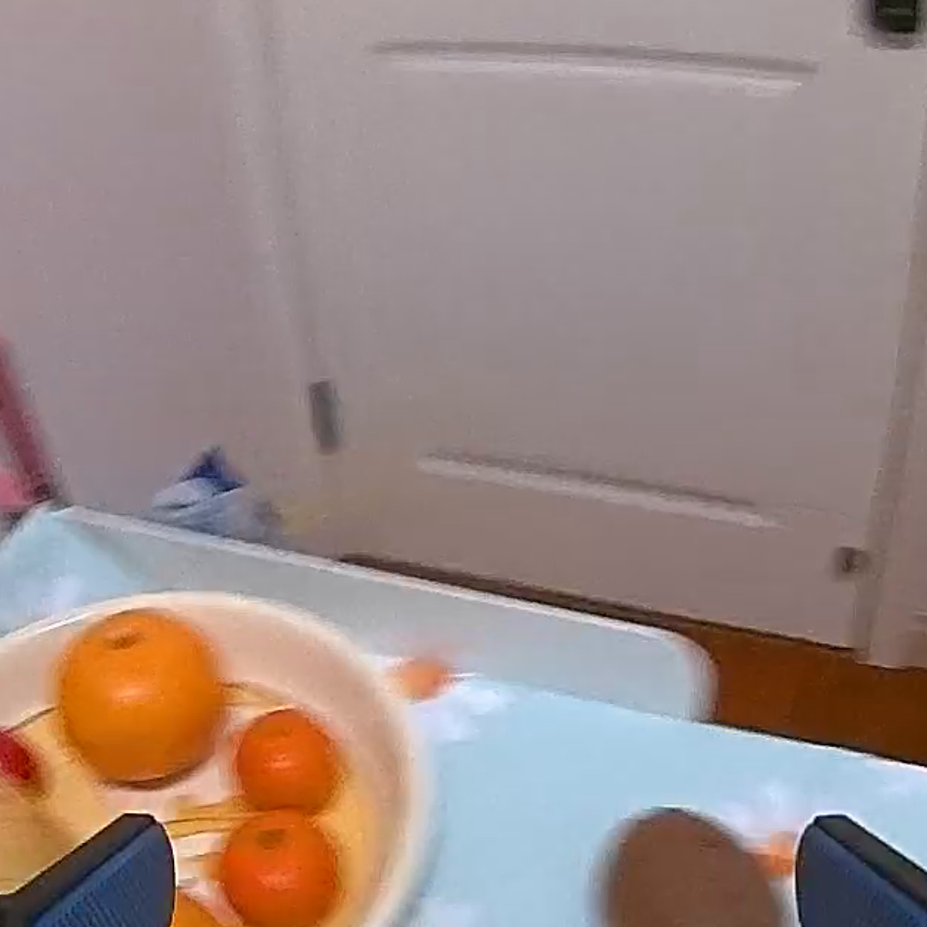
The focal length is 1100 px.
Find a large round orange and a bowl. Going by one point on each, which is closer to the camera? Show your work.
Large round orange: at (138, 684), depth ≈ 34.5 cm
Bowl: at (278, 657), depth ≈ 38.8 cm
Comparison: 34.5 < 38.8
Answer: large round orange
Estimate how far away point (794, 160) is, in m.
1.063
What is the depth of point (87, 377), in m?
1.127
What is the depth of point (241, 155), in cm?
127.8
